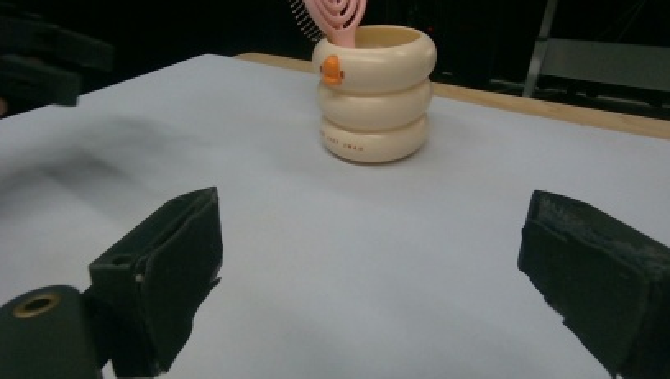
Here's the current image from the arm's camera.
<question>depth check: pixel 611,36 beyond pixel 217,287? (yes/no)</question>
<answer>Yes</answer>
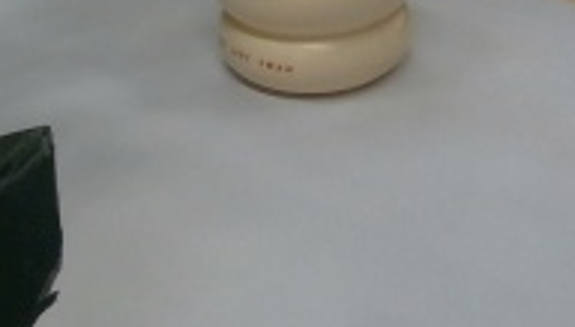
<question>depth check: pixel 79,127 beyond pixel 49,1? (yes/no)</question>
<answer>No</answer>
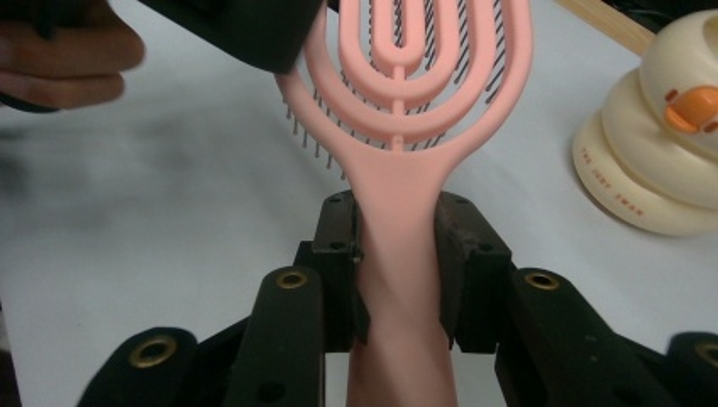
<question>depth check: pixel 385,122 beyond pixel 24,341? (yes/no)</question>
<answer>No</answer>
